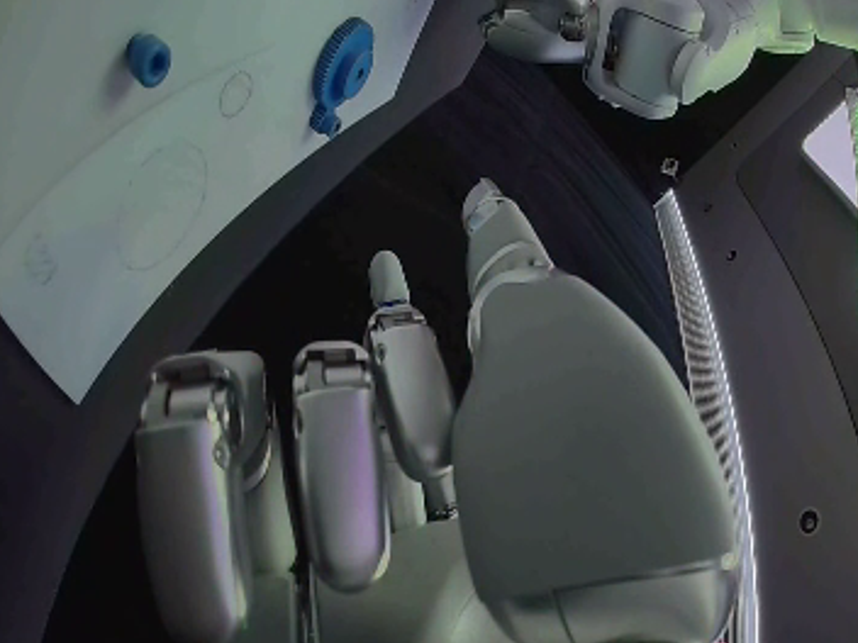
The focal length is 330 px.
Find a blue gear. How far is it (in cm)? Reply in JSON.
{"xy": [344, 64], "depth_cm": 19.0}
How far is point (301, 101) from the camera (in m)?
0.191
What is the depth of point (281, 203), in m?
0.265
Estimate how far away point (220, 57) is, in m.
0.103
